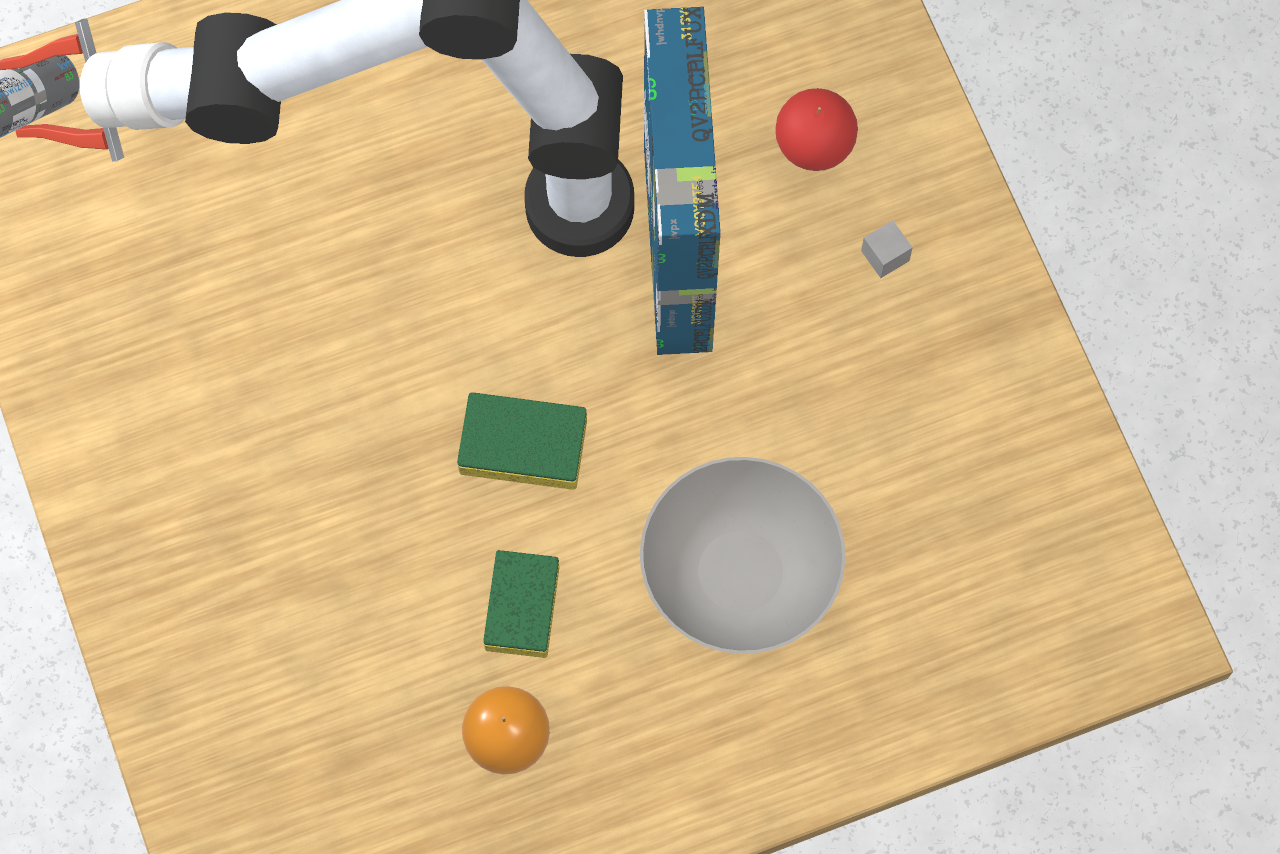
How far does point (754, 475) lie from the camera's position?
259.8 centimetres

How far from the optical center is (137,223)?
2.719 metres

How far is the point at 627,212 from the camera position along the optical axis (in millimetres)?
2687

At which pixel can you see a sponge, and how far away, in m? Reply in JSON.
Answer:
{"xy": [522, 440], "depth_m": 2.617}

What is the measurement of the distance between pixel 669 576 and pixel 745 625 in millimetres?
79

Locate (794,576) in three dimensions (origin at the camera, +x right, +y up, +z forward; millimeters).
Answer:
(136, -132, 2601)

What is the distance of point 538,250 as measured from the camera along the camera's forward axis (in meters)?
2.711

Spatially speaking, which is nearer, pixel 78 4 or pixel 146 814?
pixel 146 814

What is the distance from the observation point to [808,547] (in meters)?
2.598

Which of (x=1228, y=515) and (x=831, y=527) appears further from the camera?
(x=1228, y=515)

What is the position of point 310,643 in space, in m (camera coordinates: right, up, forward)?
(-0.289, -0.190, 2.587)

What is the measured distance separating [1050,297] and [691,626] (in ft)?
1.512

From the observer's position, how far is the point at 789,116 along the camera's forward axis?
2.688m

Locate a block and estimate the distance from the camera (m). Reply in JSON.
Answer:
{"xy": [886, 249], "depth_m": 2.676}

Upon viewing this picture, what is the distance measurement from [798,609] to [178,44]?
801 millimetres

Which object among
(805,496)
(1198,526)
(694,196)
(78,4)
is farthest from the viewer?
(78,4)

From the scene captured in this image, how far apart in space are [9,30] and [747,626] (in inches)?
58.18

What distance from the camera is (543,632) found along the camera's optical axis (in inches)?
100.86

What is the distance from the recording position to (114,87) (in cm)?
246.1
